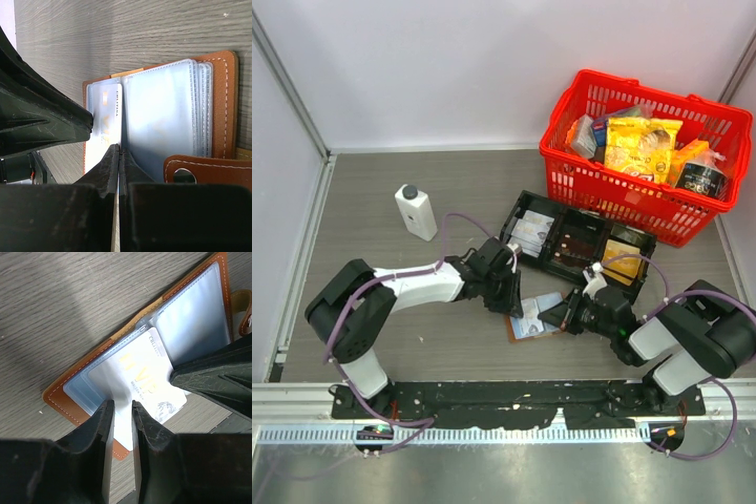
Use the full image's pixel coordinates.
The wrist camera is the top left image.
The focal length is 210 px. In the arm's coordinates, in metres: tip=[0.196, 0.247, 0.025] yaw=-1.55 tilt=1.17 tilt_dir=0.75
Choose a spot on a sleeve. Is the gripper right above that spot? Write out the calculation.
Sleeve: pixel (159, 121)
Going straight down, the gripper lands at: (132, 148)
Gap right in the picture: about 0.036 m
Gap up in the picture: about 0.024 m
Picture right, in the arm's axes = (cos(yaw), sin(yaw)) = (cos(-1.55), sin(-1.55)) = (0.021, -1.000)
Picture up, in the arm's axes = (-sin(yaw), cos(yaw)) = (1.000, 0.021)
Move = gap right * picture right + gap up * picture up = 0.036 * (0.021, -1.000) + 0.024 * (1.000, 0.021) = (0.025, -0.035) m
New position = tip + move = (0.196, 0.247) + (0.025, -0.035) = (0.221, 0.212) m
Distance to move = sqrt(0.025^2 + (-0.035)^2) = 0.043 m
Lined up (within 0.02 m)? 0.043 >= 0.02, so no
